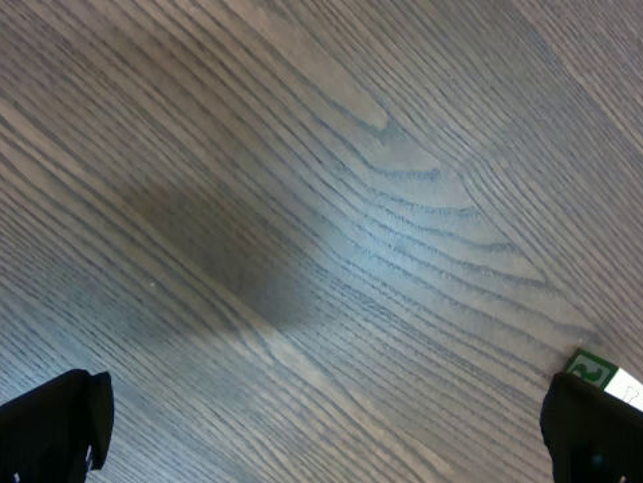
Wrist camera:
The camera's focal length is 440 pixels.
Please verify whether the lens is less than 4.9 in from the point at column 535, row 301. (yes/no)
No

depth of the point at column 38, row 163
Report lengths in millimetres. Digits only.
203

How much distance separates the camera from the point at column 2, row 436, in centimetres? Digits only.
7.0

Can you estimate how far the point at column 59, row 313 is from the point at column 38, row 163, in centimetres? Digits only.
7.4

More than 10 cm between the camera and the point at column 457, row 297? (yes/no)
Yes

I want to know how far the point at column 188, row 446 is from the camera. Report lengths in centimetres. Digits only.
23.4

